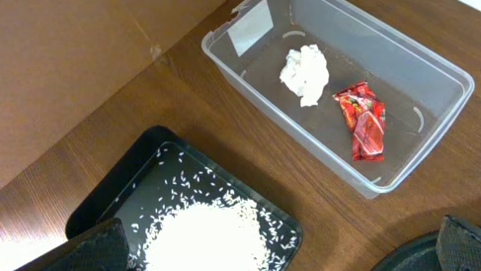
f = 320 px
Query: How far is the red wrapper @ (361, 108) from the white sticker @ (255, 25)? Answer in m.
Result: Approximately 0.214 m.
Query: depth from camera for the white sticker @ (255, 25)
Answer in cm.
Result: Approximately 50.8 cm.
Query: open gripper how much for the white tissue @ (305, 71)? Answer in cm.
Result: Approximately 7.0 cm.
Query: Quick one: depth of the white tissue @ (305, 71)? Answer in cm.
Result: Approximately 48.4 cm.
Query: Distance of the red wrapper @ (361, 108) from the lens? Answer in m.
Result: Approximately 0.441 m.
